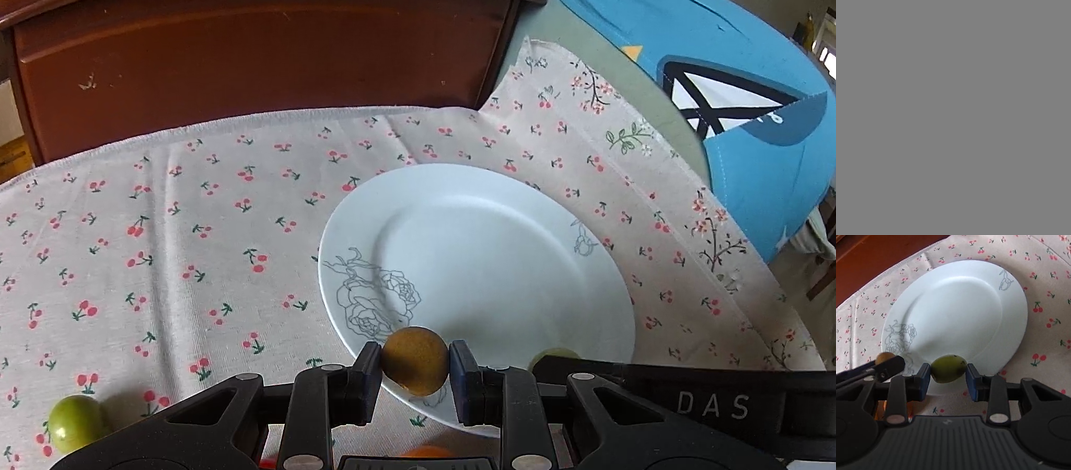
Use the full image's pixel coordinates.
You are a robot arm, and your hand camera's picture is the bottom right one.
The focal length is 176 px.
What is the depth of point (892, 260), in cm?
35.1
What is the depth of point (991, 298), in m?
0.221
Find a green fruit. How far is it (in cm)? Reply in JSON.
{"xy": [949, 368], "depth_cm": 13.6}
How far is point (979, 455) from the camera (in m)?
0.040
